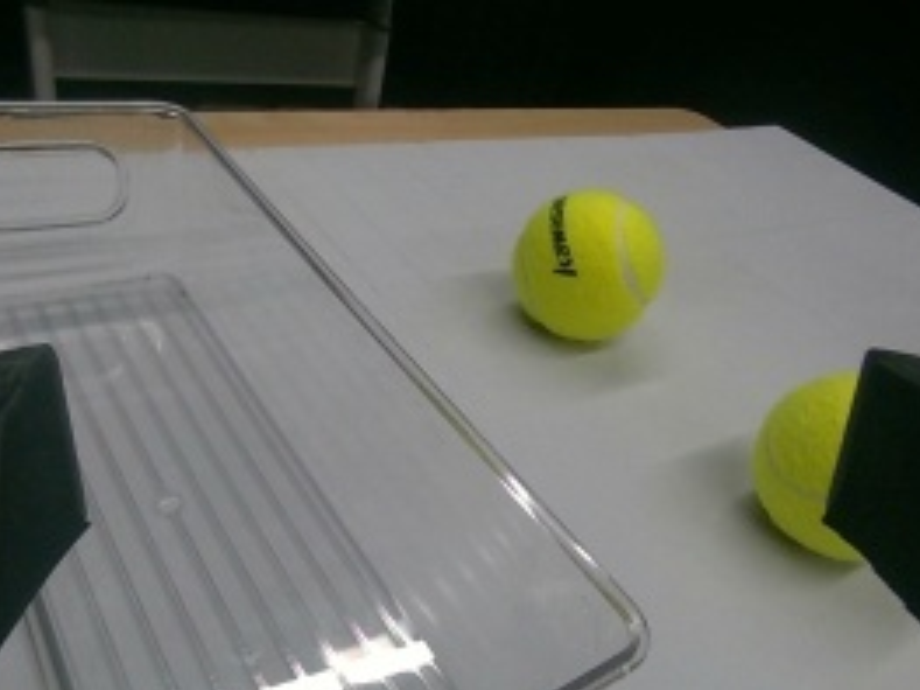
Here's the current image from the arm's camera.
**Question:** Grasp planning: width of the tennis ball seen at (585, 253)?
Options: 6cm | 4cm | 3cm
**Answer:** 6cm

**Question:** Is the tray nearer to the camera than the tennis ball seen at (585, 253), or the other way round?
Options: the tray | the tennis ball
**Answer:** the tray

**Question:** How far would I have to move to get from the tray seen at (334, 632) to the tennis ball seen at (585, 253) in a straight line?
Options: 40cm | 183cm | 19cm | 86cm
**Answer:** 19cm

